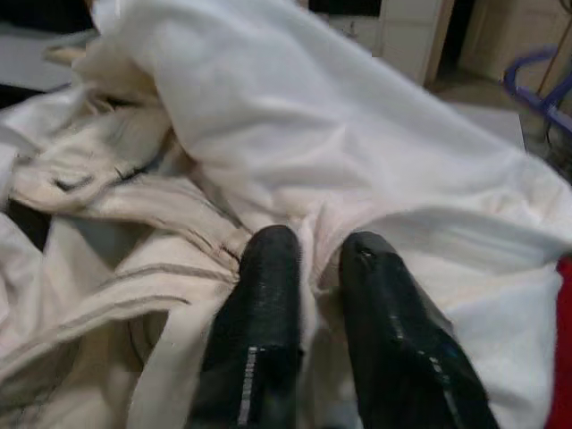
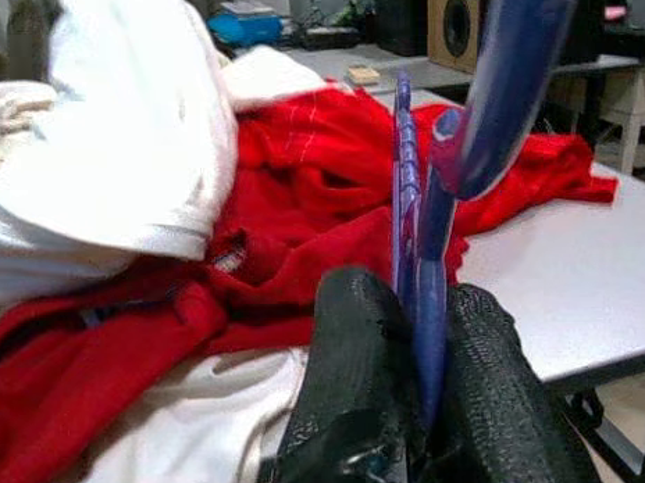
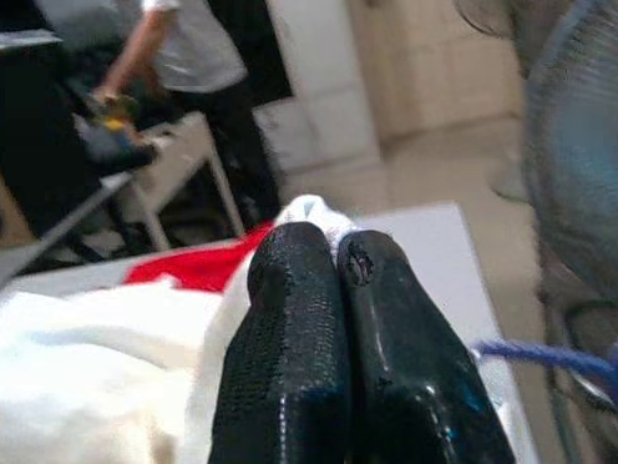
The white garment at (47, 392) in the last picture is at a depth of 22.1 centimetres.
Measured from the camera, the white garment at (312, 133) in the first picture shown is 15.2 centimetres away.
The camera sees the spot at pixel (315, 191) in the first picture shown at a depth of 14.1 centimetres.
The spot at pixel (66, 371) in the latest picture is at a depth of 22.9 centimetres.
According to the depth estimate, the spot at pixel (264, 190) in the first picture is 14.7 centimetres from the camera.
